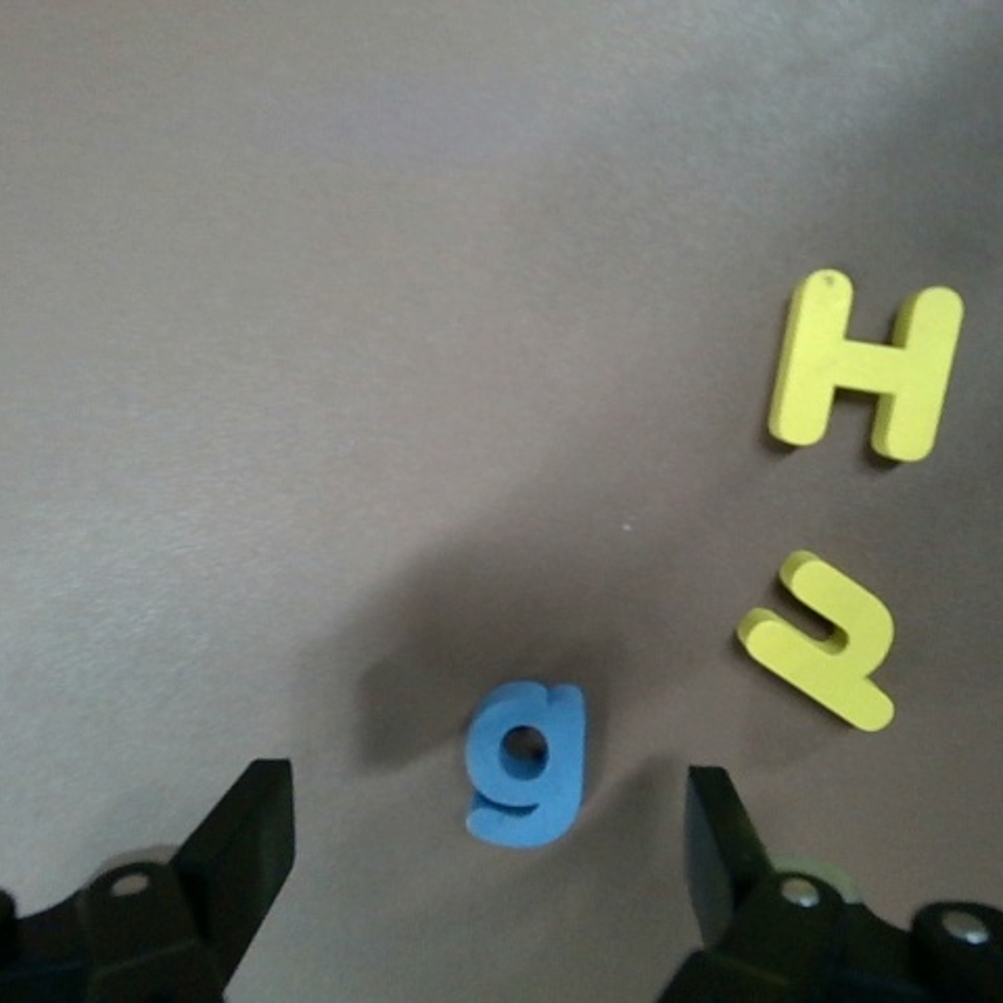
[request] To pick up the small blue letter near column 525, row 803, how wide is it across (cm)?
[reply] Approximately 2 cm
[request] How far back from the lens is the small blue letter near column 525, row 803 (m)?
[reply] Approximately 0.16 m
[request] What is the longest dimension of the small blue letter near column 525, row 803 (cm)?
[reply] Approximately 3 cm
